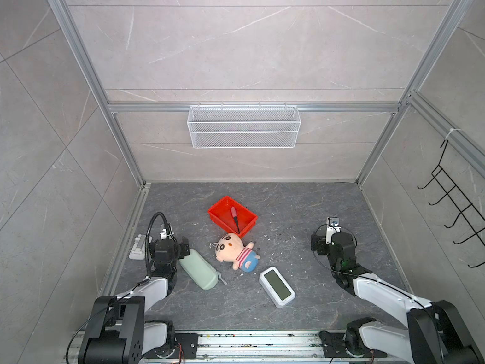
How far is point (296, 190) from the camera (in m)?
1.197
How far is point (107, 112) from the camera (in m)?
0.928
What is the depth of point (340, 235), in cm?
70.5
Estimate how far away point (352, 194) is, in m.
1.193
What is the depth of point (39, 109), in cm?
64.2
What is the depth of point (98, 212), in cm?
89.2
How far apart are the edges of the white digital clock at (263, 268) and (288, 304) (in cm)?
15.1
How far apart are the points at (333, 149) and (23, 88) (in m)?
1.146
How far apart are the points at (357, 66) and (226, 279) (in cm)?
94.1
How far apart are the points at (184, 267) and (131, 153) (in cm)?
62.9
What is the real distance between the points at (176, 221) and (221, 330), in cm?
50.8
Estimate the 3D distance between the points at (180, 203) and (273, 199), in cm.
47.0
